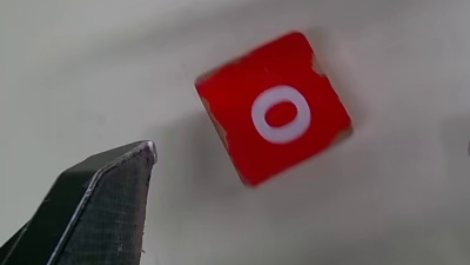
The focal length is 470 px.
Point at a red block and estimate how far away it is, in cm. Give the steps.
Location: (275, 108)
Endpoints: (247, 54), (302, 161)
Apparent size = √((302 − 247)² + (161 − 54)²) = 120 px
Physical size ≈ 3.3 cm
Distance from the camera = focal length × physical size / apparent size = 470 × 3.3 / 120 = 12.9 cm
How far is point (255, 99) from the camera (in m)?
0.123
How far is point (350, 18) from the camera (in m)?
0.134
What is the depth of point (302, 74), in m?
0.125
